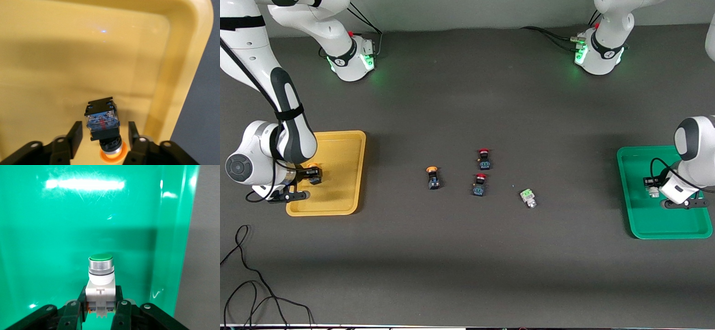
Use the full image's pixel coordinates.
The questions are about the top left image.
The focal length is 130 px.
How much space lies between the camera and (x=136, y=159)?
0.083m

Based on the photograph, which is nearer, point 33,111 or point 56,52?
point 56,52

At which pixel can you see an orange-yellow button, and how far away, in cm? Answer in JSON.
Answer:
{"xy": [102, 119], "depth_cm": 14.5}

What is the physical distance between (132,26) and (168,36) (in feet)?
0.134

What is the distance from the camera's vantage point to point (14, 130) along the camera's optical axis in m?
0.187

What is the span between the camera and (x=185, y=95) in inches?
5.65

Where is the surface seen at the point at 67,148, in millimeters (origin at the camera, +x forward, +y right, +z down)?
(99, -33, 50)

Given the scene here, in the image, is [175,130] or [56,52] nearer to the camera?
[56,52]

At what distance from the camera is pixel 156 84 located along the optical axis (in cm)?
16.4

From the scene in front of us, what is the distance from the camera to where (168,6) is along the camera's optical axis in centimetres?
11.9

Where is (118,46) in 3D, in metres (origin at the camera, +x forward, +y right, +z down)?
(0.145, 0.008, -0.040)

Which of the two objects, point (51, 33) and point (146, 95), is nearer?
point (51, 33)

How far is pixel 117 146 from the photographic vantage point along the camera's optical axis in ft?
0.539

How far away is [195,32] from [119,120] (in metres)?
0.135

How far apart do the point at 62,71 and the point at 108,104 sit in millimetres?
65

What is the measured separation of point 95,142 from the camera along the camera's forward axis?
0.662ft

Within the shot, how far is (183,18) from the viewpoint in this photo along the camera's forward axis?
0.404 feet

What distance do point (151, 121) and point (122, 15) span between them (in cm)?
13.7
